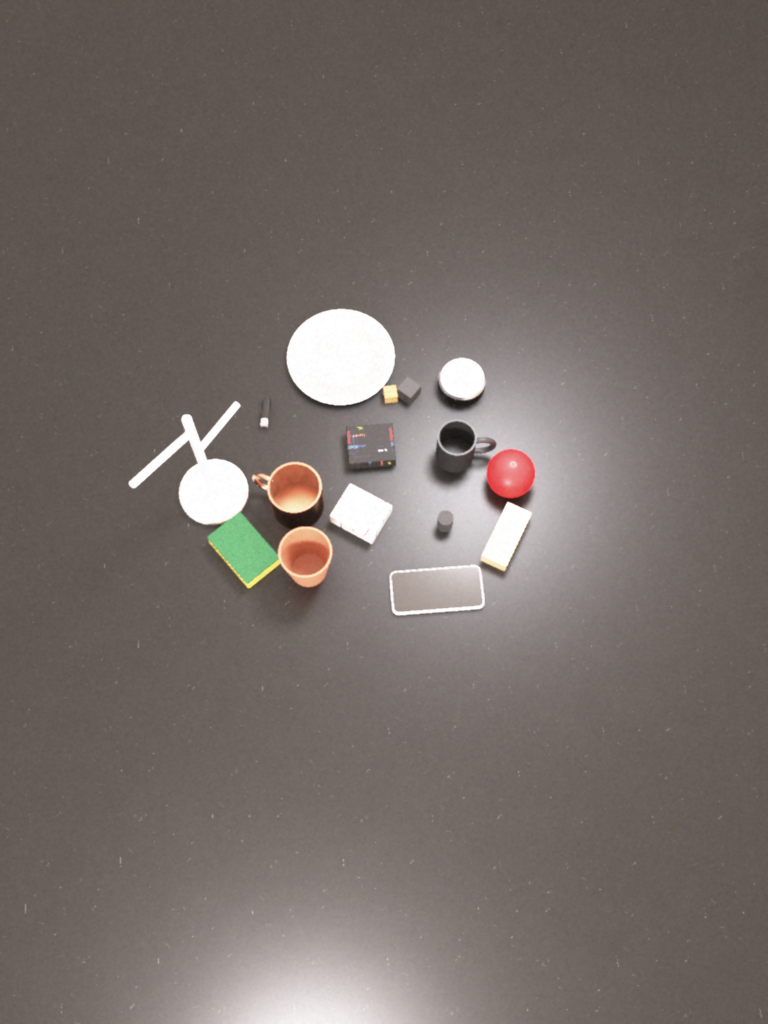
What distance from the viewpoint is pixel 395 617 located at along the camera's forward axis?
6.233 ft

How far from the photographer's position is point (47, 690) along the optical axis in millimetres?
1855

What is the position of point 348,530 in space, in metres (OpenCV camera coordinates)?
(-0.061, 0.032, 1.949)

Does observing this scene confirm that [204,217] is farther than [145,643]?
Yes

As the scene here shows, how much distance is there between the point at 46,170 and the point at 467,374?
935mm

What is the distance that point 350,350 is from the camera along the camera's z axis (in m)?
2.074

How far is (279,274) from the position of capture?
213.5 centimetres

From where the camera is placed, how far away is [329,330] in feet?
6.842

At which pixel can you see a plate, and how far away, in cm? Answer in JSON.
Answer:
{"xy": [340, 357], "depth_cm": 206.8}

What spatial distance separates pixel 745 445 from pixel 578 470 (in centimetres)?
30.4

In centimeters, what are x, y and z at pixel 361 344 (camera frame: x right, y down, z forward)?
(-4.1, -30.8, 207.8)

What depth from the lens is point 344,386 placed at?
204.7 centimetres

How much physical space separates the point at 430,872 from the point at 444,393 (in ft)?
2.670

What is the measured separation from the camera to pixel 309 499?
1970 mm

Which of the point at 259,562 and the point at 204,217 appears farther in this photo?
the point at 204,217

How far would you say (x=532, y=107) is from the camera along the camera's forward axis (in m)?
2.273

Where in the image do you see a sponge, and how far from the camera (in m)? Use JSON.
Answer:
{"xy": [244, 549], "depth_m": 1.912}

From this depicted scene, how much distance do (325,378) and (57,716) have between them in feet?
2.446

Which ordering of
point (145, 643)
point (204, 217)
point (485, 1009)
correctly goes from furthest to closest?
point (204, 217) > point (145, 643) > point (485, 1009)
